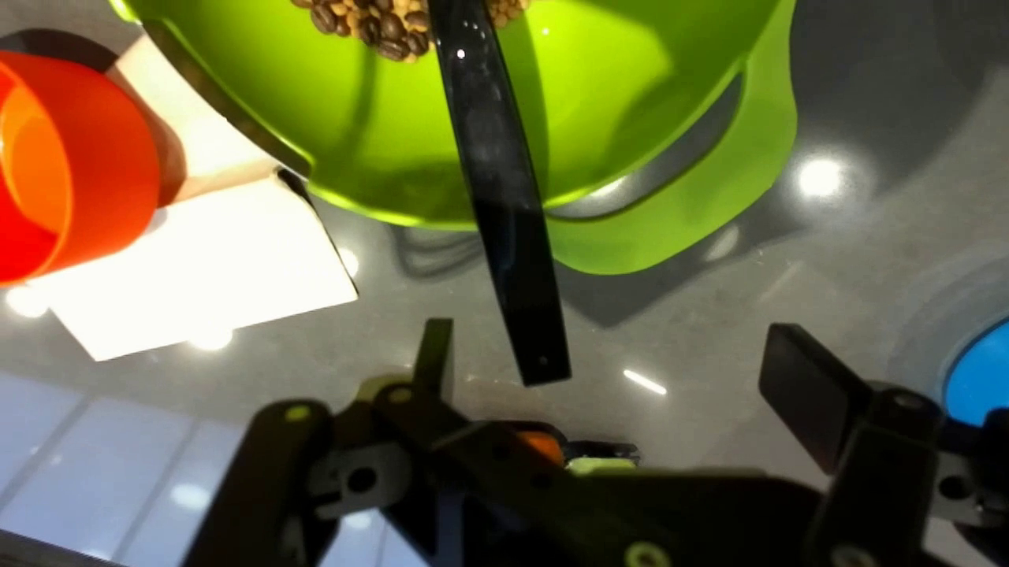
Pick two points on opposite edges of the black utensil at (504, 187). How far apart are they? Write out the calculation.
Actual size ≈ 2.1 cm
Opposite edges: (470, 196), (535, 180)
Size in the image = sqrt((535 - 470)^2 + (196 - 180)^2) = 67 px
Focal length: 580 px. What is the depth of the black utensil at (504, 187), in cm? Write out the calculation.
Depth = focal length * actual size / size in the image = 580 * 2.1 / 67 = 18.2 cm
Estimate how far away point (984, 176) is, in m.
0.273
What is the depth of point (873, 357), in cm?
33.3
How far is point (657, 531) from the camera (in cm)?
7.3
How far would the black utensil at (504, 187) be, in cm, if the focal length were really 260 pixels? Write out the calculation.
Depth = focal length * actual size / size in the image = 260 * 2.1 / 67 = 8.1 cm
